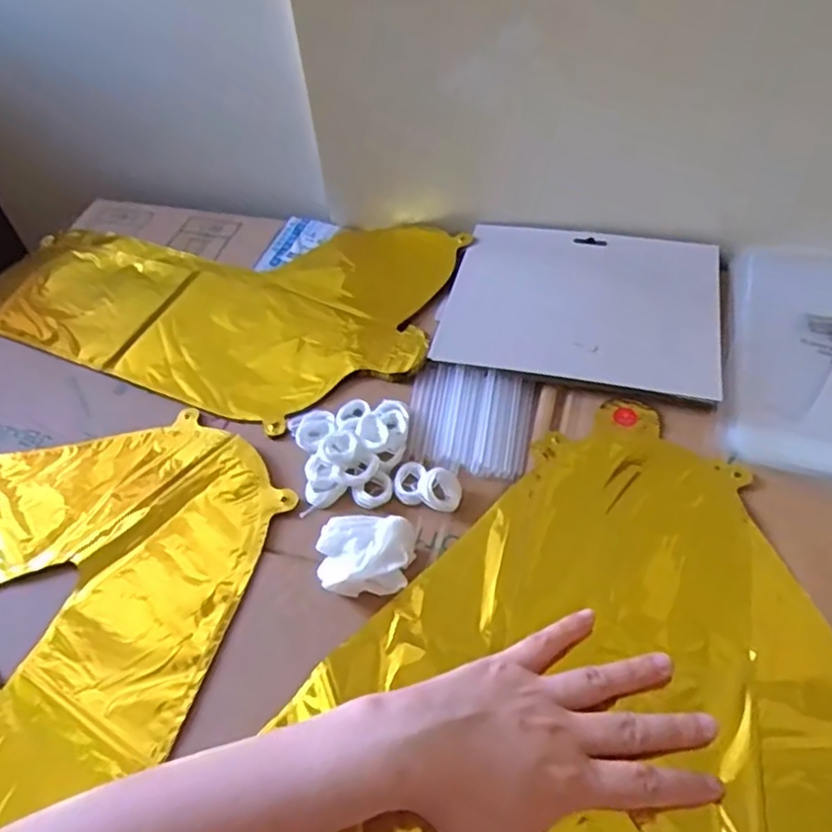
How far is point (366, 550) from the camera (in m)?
0.39
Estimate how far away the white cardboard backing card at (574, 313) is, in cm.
51.7
